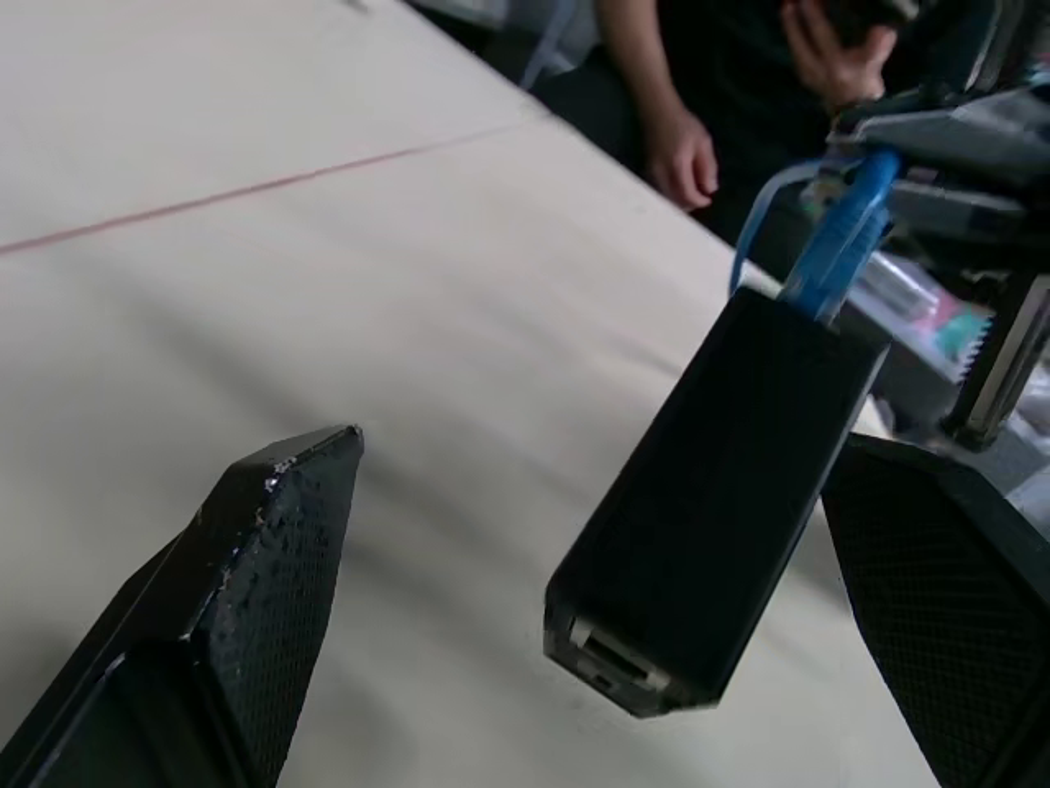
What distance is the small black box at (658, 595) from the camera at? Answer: Somewhere near 7.7 cm.
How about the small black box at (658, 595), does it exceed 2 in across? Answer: no
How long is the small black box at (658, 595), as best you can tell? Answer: 5.9 cm or so.
